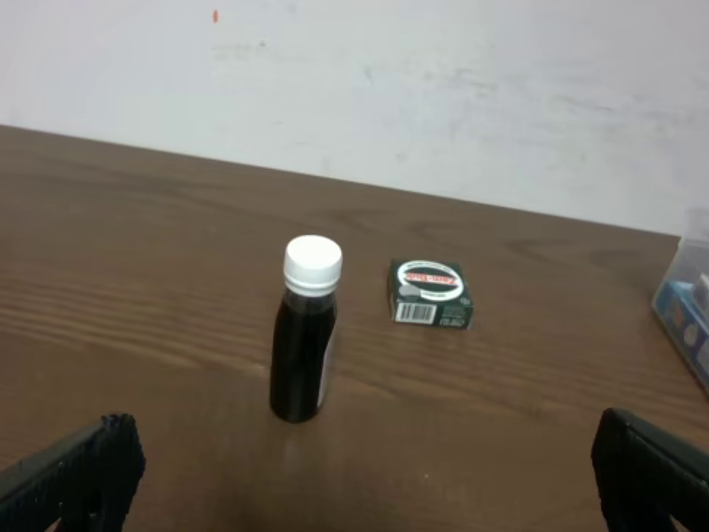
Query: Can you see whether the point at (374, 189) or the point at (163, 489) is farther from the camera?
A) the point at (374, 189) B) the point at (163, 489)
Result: A
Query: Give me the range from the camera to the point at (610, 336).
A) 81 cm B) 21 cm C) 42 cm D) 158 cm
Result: C
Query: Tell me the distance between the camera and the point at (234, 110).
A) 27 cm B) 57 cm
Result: B
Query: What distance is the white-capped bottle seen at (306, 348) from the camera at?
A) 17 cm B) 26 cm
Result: B
